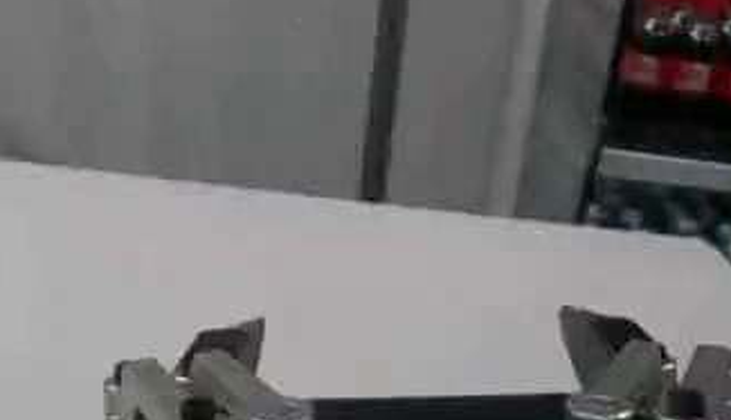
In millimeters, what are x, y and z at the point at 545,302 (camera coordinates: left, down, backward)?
(-127, 64, -522)

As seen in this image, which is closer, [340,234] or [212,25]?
[340,234]

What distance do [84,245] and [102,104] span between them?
130.0 centimetres

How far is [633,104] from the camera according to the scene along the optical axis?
1047 mm

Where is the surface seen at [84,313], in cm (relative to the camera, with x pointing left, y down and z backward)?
(16.7, 6.1, -45.6)

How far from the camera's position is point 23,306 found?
1.491 feet

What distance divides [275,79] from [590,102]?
873 millimetres

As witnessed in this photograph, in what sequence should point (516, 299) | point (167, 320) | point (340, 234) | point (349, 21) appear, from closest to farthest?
point (167, 320)
point (516, 299)
point (340, 234)
point (349, 21)

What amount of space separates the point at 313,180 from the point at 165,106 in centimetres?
38.1

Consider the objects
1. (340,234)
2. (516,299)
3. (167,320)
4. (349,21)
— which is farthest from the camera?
(349,21)

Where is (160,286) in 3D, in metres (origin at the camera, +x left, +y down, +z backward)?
(0.131, 0.049, -0.490)

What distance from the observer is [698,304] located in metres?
0.541

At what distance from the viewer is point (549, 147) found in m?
1.254

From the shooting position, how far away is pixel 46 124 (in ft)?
5.779

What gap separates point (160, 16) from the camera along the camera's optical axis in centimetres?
164.7

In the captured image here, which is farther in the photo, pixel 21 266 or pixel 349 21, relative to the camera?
pixel 349 21

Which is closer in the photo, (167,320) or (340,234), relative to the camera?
(167,320)

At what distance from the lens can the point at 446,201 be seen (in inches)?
69.70

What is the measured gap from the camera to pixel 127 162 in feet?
5.862

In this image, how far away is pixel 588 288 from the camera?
1.799 ft

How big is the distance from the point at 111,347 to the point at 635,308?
0.350 metres

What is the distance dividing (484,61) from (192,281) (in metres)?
1.253

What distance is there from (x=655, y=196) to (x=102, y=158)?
124.2 centimetres
